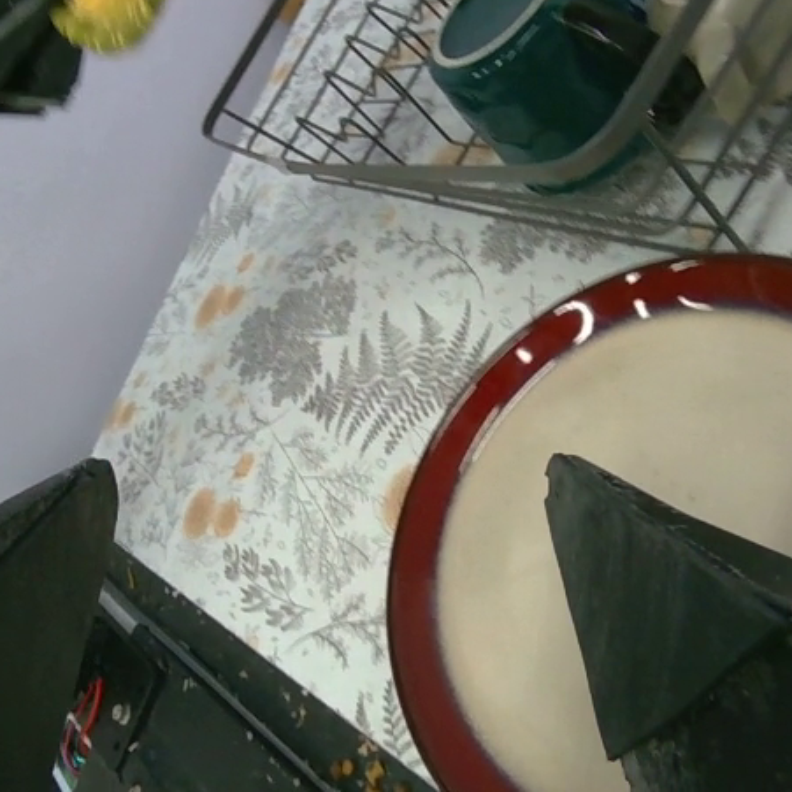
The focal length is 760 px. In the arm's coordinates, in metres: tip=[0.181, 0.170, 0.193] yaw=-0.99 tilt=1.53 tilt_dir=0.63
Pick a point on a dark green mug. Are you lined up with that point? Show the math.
Dark green mug: at (541, 44)
Going straight down, the gripper lands at: (753, 662)
Error right in the picture ≈ 0.029 m, ignoring height (the point only appears left of the landing spot because of the viewpoint)
Error up in the picture ≈ 0.225 m
Picture right, in the arm's axes = (cos(yaw), sin(yaw)) = (cos(-0.99), sin(-0.99)) = (0.549, -0.836)
Picture up, in the arm's axes = (-sin(yaw), cos(yaw)) = (0.836, 0.549)
Move = error right × picture right + error up × picture up = 0.029 × (0.549, -0.836) + 0.225 × (0.836, 0.549) = (0.204, 0.099) m
Target = tip + move = (0.181, 0.170) + (0.204, 0.099) = (0.385, 0.269) m
Length of the move = √(0.204² + 0.099²) = 0.227 m
Lined up (within 0.02 m)? 0.227 ≥ 0.02, so no
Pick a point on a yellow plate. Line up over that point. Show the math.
Yellow plate: at (106, 11)
Going straight down, the gripper lands at: (753, 662)
Error right in the picture ≈ -0.051 m
Error up in the picture ≈ 0.174 m
Picture right, in the arm's axes = (cos(yaw), sin(yaw)) = (cos(-0.99), sin(-0.99)) = (0.549, -0.836)
Picture up, in the arm's axes = (-sin(yaw), cos(yaw)) = (0.836, 0.549)
Move = error right × picture right + error up × picture up = -0.051 × (0.549, -0.836) + 0.174 × (0.836, 0.549) = (0.117, 0.138) m
Target = tip + move = (0.181, 0.170) + (0.117, 0.138) = (0.298, 0.308) m
Length of the move = √(0.117² + 0.138²) = 0.181 m
Already lined up (within 0.02 m)? 0.181 ≥ 0.02, so no
